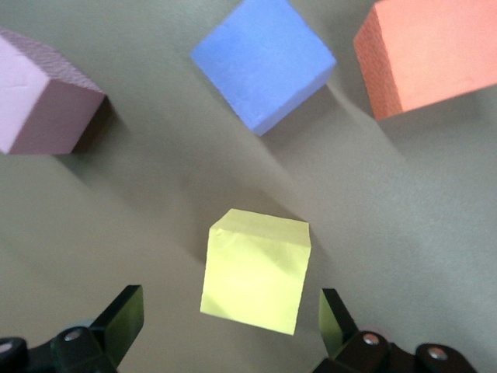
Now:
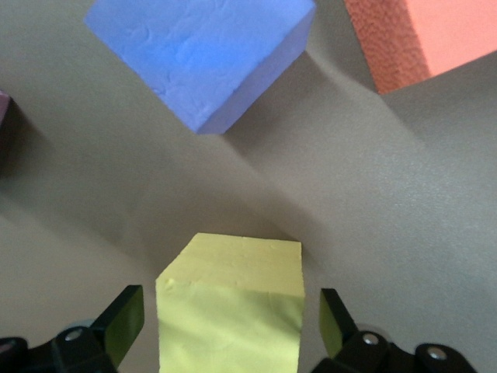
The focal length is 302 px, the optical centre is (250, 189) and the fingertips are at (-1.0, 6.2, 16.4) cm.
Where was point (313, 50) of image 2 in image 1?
[331, 84]
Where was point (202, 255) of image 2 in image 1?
[238, 220]
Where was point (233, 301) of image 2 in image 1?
[261, 247]
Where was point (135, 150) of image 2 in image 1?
[193, 142]
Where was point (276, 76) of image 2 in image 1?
[304, 99]
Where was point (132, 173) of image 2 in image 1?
[188, 159]
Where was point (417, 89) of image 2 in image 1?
[402, 119]
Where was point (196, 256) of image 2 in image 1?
[234, 220]
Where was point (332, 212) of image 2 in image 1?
[334, 202]
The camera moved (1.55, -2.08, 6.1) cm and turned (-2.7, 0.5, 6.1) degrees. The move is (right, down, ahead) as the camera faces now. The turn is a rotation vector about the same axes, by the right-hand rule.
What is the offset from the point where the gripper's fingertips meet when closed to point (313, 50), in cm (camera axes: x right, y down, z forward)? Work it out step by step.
In image 1: (331, 84)
Lens distortion: small
Corrected for the turn = (331, 84) rotated by (2.7, -0.5, -6.1) degrees = (317, 60)
Parallax in y = 60 - 50 = 10 px
Pixels from centre = 60 - 189 = -129 px
Depth = (focal length * move down - pixels from centre * move ahead) / parallax = (302 * (-2.08) - (-129) * 6.1) / 10 = (-628.16 - (-786.9)) / 10 = 158.74 / 10 = 15.9 cm
Right of the camera = (x - centre x) * depth / focal length = (313 - 250) * 15.9 / 302 = 3.3 cm
Down from the camera = (y - centre y) * depth / focal length = (50 - 189) * 15.9 / 302 = -7.3 cm
From the fingertips = (right, down, depth) - fingertips = (3.3, -7.3, 15.9) - (-1.0, 6.2, 16.4) = (4.3, -13.5, -0.5) cm
If I closed now, would that point be between the fingertips? no
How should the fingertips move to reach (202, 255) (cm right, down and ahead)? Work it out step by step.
In image 1: (238, 220)
Lens distortion: small
Corrected for the turn = (238, 220) rotated by (2.7, -0.5, -6.1) degrees = (238, 207)
Parallax in y = 207 - 255 = -48 px
Pixels from centre = 207 - 189 = 18 px
Depth = (focal length * move down - pixels from centre * move ahead) / parallax = (302 * (-2.08) - 18 * 6.1) / (-48) = (-628.16 - 109.8) / (-48) = -737.96 / (-48) = 15.4 cm
Right of the camera = (x - centre x) * depth / focal length = (202 - 250) * 15.4 / 302 = -2.4 cm
Down from the camera = (y - centre y) * depth / focal length = (255 - 189) * 15.4 / 302 = 3.4 cm
From the fingertips = (right, down, depth) - fingertips = (-2.4, 3.4, 15.4) - (-1.0, 6.2, 16.4) = (-1.4, -2.8, -1.0) cm
If I closed now, would that point be between the fingertips? no
